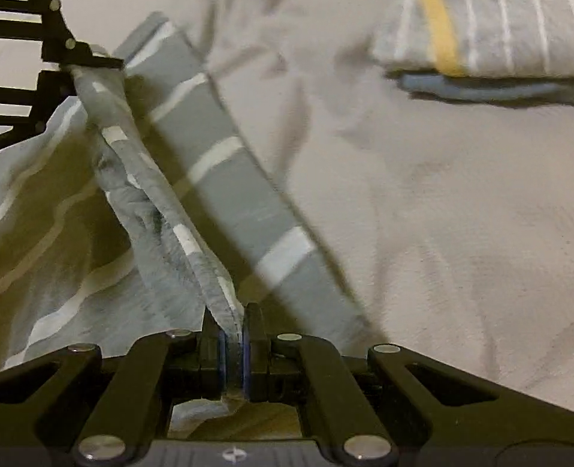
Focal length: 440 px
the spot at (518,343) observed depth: 5.7 inches
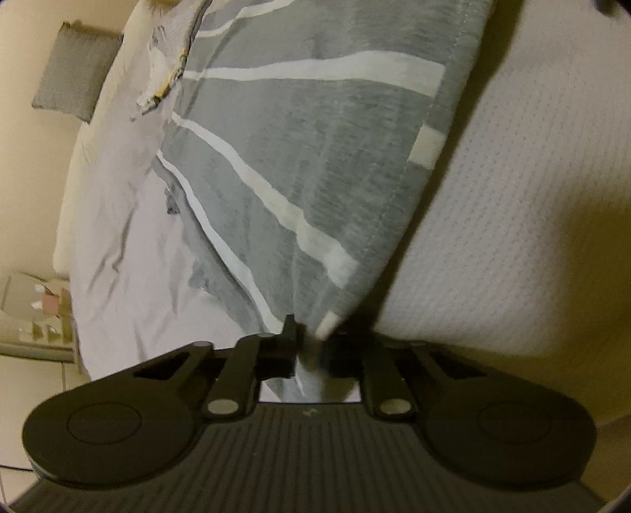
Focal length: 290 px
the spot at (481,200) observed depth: 3.2 inches
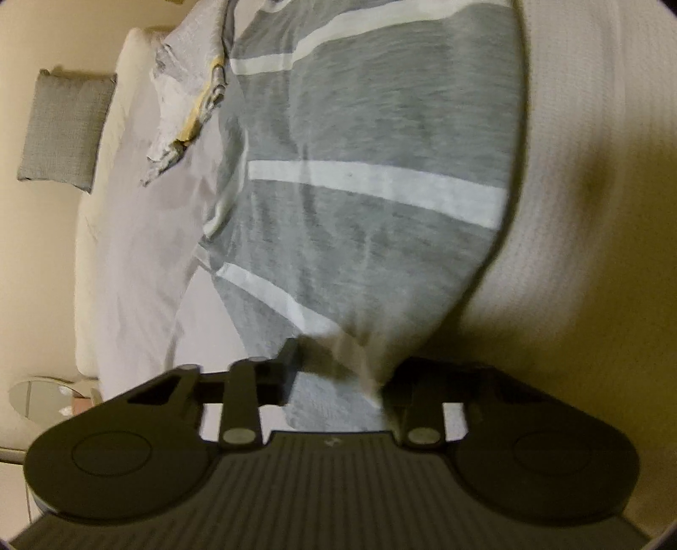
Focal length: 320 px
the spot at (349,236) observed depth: 5.1 inches
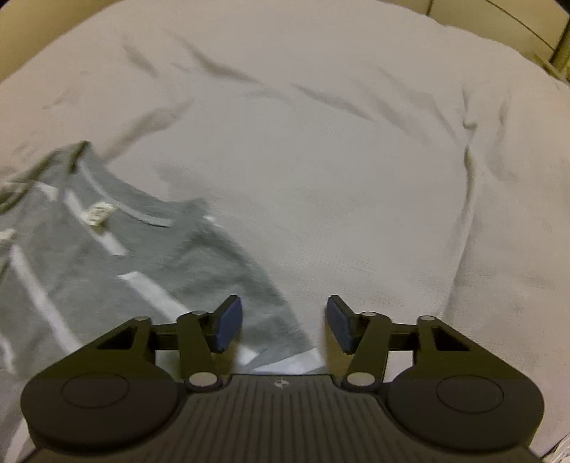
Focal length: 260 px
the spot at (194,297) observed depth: 4.8 inches
